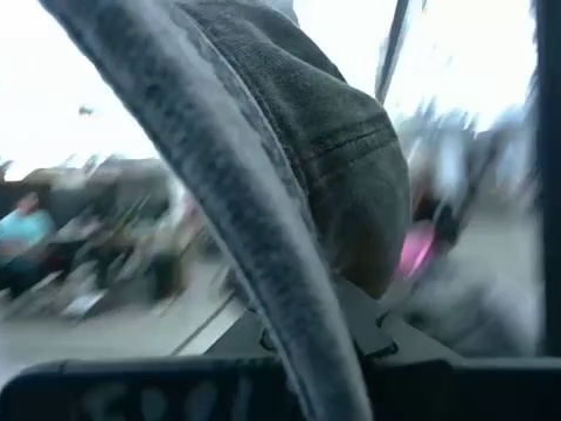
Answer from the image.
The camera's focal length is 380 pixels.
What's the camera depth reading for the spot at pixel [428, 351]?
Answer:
The distance between the lens and the spot at pixel [428, 351] is 6.0 cm.
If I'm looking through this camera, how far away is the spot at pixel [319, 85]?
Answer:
Seen from the camera, the spot at pixel [319, 85] lies at a depth of 12.1 cm.
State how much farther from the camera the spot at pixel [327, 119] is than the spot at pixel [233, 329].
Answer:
Measured from the camera, the spot at pixel [327, 119] sits behind the spot at pixel [233, 329] by 5.8 cm.
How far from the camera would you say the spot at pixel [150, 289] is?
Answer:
The range from the camera to the spot at pixel [150, 289] is 393.7 cm.
